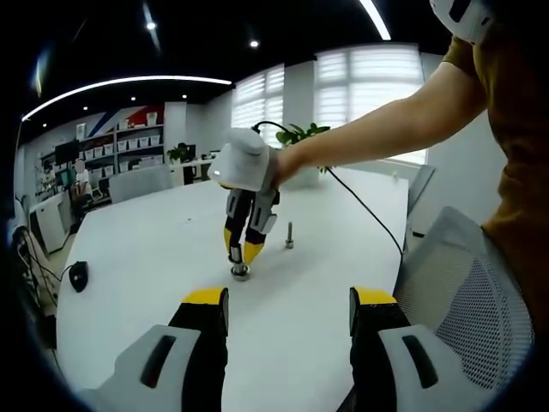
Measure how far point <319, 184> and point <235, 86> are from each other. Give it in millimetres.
About 4314 mm.

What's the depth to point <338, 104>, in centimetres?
Point <338, 104> sits about 233.6 cm away.

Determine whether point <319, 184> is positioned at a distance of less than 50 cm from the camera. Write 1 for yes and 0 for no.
0

